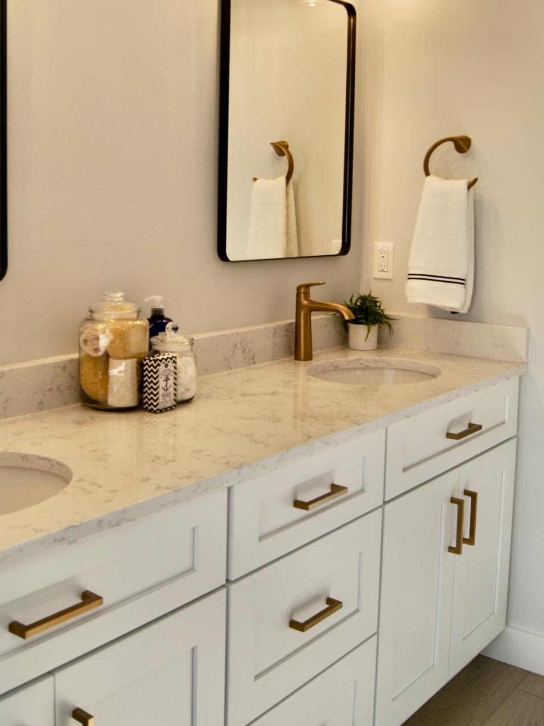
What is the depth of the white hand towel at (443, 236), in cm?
256.3
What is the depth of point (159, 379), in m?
1.835
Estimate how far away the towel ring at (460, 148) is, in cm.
255.9
